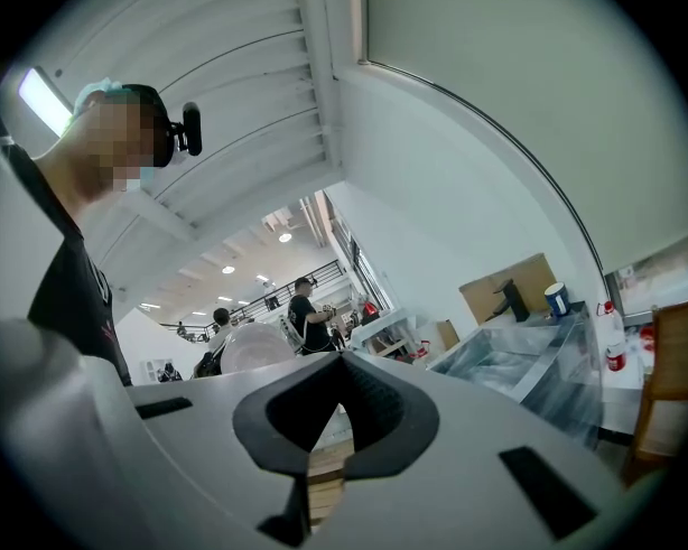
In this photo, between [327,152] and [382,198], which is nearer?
[382,198]

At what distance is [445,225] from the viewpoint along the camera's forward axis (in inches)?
34.41

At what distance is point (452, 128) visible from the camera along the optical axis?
47.9 centimetres

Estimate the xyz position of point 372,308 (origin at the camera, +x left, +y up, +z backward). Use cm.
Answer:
(-93.6, -110.7, -544.9)

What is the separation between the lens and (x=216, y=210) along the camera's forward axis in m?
1.747

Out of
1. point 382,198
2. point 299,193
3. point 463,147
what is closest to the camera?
point 463,147

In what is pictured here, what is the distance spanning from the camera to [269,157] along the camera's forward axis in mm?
1515

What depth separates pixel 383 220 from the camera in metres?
1.621

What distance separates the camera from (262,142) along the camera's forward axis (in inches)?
52.41

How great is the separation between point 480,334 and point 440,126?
96.7 centimetres

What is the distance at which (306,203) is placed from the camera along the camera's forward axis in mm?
5343

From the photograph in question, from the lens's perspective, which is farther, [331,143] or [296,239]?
[296,239]

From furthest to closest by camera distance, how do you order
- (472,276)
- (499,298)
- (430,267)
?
1. (430,267)
2. (472,276)
3. (499,298)

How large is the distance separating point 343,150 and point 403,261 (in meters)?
1.386

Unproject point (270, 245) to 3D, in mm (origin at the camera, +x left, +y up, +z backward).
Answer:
(2522, 997, -5504)

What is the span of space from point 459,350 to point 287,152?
224.7 cm

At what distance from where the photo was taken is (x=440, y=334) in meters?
1.399

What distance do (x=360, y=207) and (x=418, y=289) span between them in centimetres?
123.3

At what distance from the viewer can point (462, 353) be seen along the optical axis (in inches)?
25.69

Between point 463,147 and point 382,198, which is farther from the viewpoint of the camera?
point 382,198

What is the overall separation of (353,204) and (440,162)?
1669mm

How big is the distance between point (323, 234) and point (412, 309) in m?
4.487

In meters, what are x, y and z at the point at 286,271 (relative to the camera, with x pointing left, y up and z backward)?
(1.960, 0.112, -5.576)
